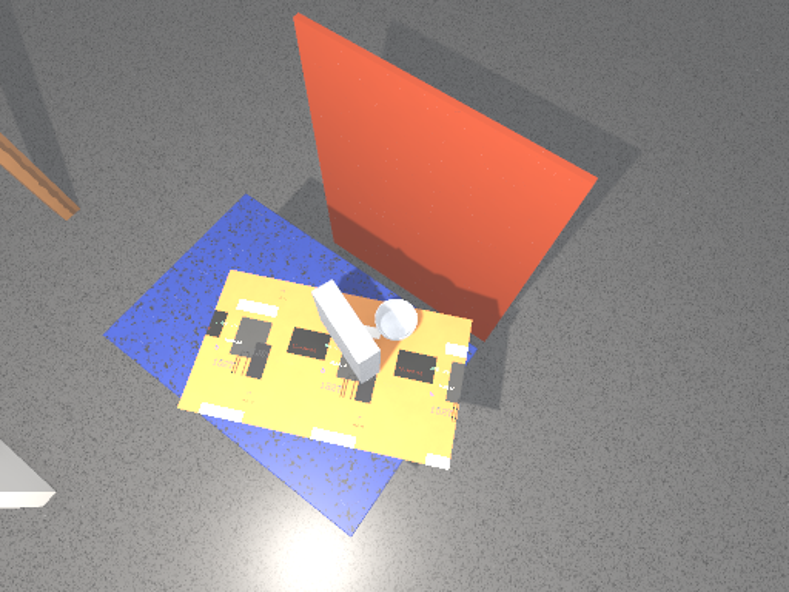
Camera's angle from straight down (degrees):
23
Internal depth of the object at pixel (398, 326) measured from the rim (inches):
1.8
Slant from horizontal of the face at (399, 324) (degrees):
1
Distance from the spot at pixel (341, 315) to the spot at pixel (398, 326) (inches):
9.4
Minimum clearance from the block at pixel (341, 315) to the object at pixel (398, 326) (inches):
1.9
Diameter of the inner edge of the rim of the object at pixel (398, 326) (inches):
4.1
